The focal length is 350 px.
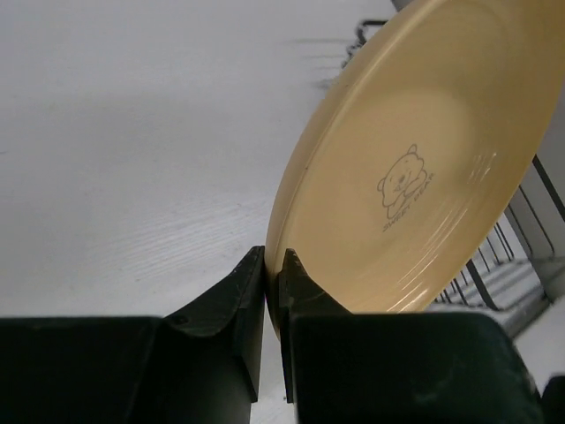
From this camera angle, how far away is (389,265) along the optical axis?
0.221 metres

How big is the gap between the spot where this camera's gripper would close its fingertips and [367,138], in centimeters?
7.0

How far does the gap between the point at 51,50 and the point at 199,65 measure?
0.163 metres

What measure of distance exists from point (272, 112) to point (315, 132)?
394 millimetres

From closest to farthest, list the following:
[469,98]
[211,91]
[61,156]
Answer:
[469,98]
[61,156]
[211,91]

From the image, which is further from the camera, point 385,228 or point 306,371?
point 385,228

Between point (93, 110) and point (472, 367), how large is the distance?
43.3 cm

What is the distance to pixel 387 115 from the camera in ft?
0.526

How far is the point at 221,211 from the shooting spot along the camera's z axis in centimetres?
40.2

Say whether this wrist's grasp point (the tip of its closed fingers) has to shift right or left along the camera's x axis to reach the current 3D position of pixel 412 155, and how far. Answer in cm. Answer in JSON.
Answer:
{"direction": "right", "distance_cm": 7.5}

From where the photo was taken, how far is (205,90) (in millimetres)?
444

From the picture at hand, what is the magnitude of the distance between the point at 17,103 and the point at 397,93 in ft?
1.241

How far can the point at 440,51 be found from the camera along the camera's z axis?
0.151 meters

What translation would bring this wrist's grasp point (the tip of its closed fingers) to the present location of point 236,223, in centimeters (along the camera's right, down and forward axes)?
(-5.1, -0.8, 25.6)

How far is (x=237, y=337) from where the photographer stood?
6.7 cm

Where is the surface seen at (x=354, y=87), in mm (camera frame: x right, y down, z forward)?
(20, -37, 98)

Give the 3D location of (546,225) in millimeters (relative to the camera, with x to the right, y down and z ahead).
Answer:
(471, 15, 615)

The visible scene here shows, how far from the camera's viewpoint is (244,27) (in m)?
0.506

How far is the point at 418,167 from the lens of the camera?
0.193 m

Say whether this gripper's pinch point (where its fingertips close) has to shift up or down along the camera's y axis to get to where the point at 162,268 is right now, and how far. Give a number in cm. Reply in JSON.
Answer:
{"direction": "down", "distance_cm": 3.7}

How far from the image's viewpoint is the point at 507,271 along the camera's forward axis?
585 mm

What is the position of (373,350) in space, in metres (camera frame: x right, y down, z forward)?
(0.008, 0.012, 0.032)

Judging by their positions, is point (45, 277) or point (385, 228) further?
point (45, 277)

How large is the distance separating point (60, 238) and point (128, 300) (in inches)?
3.40

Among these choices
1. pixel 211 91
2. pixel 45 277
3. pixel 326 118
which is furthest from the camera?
pixel 211 91

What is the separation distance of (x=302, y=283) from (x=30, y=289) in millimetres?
312

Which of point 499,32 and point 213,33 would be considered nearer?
point 499,32
